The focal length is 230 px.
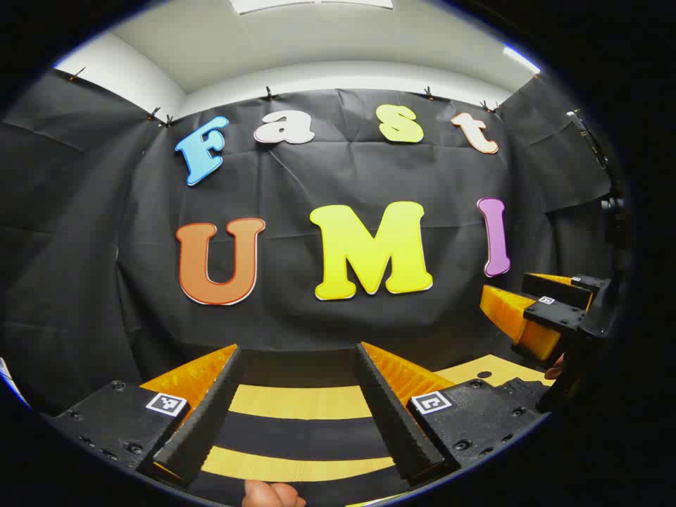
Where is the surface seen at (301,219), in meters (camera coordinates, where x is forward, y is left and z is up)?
(0.602, 0.097, 0.106)

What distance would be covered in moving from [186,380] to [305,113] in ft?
2.868

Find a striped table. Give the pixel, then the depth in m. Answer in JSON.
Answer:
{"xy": [297, 401], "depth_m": 0.499}

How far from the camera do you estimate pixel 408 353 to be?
1.902 feet

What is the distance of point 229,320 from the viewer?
537 millimetres

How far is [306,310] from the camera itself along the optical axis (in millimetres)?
567

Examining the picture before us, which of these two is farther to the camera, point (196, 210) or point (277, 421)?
point (196, 210)

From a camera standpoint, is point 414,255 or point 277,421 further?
point 414,255

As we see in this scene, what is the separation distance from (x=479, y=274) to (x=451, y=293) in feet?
0.416

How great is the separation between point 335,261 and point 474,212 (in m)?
0.451

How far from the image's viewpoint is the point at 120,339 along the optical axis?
16.26 inches

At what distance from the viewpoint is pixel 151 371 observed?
1.503 ft

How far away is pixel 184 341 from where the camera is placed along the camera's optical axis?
1.658 feet

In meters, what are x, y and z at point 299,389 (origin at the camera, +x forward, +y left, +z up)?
(0.571, 0.100, -0.474)

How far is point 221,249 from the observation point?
56.5 cm

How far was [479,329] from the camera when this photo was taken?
0.617 metres

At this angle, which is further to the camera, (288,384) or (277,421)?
(288,384)

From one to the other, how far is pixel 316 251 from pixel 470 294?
49.7cm
